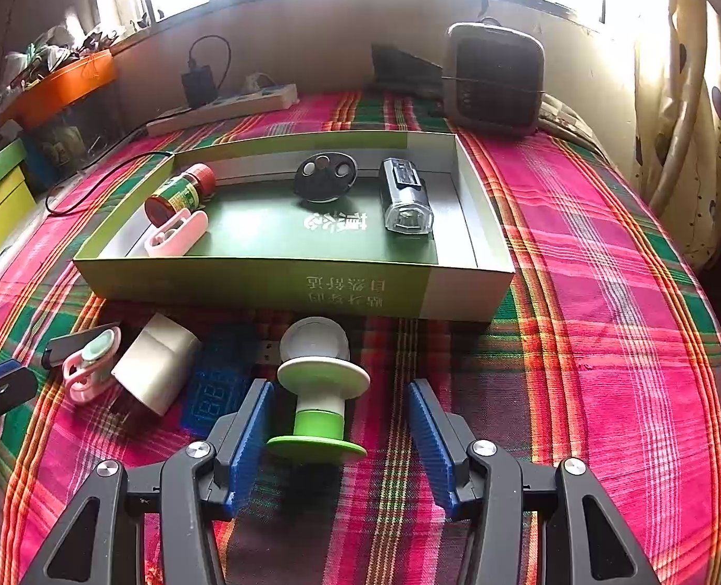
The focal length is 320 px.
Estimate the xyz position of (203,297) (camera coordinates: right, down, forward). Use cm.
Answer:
(-8.1, 0.2, 15.2)

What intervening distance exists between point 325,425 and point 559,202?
25.1 centimetres

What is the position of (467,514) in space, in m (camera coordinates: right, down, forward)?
(0.028, 0.054, 0.062)

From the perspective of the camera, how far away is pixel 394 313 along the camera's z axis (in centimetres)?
14.8

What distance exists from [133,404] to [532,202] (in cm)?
29.6

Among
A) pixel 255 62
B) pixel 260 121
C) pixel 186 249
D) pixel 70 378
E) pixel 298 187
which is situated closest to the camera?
pixel 70 378

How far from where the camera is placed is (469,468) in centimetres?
7.2

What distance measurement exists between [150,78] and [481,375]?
2.358ft

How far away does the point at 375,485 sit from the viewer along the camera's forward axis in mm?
102

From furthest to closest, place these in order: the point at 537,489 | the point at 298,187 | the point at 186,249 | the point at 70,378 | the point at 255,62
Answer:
the point at 255,62 → the point at 298,187 → the point at 186,249 → the point at 70,378 → the point at 537,489

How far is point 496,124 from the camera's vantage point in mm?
308

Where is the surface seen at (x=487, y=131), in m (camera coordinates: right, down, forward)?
(0.151, -0.188, 0.320)

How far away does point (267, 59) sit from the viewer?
0.427 metres

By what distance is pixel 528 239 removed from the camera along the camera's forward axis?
0.620ft

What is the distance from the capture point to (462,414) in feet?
0.391

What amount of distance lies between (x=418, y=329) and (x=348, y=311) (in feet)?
0.111

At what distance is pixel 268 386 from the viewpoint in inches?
4.26

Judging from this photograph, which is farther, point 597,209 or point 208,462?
point 597,209

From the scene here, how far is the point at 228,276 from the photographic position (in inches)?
5.44

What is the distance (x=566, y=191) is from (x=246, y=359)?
0.288 m

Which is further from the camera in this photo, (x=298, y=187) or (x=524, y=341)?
(x=298, y=187)

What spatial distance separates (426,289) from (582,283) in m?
0.114
